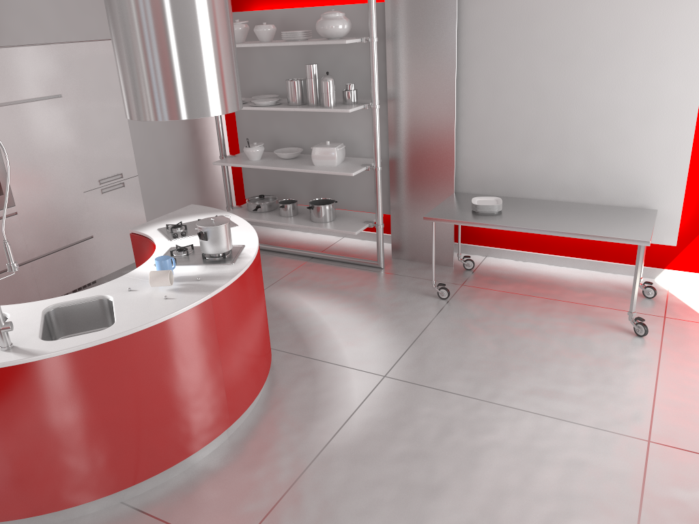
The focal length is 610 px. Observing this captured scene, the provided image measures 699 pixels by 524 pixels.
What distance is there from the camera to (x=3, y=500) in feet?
8.71

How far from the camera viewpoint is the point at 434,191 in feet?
17.0

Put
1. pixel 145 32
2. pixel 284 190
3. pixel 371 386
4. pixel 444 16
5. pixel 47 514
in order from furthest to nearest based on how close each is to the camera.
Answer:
pixel 284 190 → pixel 444 16 → pixel 371 386 → pixel 145 32 → pixel 47 514

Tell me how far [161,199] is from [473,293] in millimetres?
3081

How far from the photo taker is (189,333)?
2.88 metres

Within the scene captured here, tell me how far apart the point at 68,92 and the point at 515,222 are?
3603 mm

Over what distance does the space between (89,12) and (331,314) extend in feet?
10.2

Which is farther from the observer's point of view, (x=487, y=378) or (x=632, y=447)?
(x=487, y=378)

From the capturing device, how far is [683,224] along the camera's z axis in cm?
470

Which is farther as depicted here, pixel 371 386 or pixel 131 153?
pixel 131 153

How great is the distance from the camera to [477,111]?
4846 millimetres

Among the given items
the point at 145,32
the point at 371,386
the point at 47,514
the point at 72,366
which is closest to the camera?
the point at 72,366

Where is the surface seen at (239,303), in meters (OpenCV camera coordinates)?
(-0.58, 0.22, 3.21)

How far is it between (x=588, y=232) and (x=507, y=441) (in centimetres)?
163

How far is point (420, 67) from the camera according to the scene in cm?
487

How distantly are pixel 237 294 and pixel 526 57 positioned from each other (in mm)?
2895

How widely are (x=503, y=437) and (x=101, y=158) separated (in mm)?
3952

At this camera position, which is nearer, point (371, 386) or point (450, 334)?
point (371, 386)

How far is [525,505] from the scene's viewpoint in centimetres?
275

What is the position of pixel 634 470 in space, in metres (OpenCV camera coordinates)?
(1.38, 1.01, 2.92)

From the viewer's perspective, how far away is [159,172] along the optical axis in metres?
5.75

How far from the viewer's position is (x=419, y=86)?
4929mm

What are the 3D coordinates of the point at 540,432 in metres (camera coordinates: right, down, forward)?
(1.01, 0.91, 3.22)
